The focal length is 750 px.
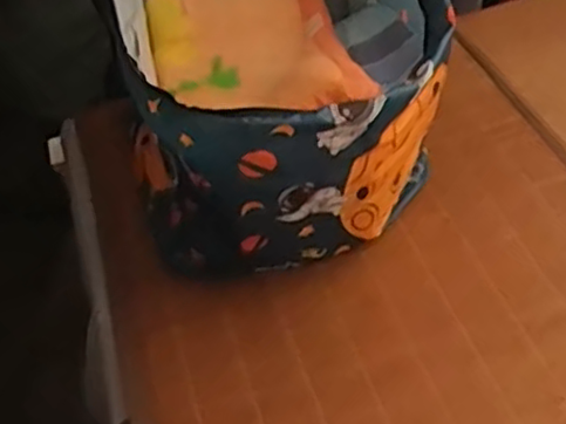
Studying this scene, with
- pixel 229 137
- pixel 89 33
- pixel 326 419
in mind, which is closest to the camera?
pixel 229 137

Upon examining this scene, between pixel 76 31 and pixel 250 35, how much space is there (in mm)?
720

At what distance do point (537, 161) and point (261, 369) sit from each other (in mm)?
553

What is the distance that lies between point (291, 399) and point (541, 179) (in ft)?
1.701

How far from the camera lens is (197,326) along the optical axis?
102.3 centimetres

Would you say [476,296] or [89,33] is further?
[89,33]

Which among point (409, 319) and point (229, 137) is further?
point (409, 319)

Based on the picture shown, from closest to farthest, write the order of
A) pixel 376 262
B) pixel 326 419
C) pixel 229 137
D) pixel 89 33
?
pixel 229 137 → pixel 326 419 → pixel 376 262 → pixel 89 33

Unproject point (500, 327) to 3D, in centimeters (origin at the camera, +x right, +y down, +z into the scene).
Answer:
(28.8, 15.1, 99.1)

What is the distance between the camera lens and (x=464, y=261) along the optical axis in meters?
1.055

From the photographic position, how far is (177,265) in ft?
3.664

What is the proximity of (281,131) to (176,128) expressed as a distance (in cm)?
12.5

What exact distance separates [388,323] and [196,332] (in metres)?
0.254

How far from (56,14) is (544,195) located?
1.107 m

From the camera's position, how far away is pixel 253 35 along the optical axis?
110.7 cm

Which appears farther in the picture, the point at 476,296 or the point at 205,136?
the point at 476,296

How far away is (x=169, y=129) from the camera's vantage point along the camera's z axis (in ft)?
2.836

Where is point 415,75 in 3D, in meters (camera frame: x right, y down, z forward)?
(0.161, -0.166, 0.892)

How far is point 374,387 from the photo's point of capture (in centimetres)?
95.0

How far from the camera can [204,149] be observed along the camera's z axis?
85.1 centimetres

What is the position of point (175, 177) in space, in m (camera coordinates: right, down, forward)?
(-0.132, -0.044, 0.926)

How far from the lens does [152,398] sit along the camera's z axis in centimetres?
96.8

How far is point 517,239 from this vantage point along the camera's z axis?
1.068m
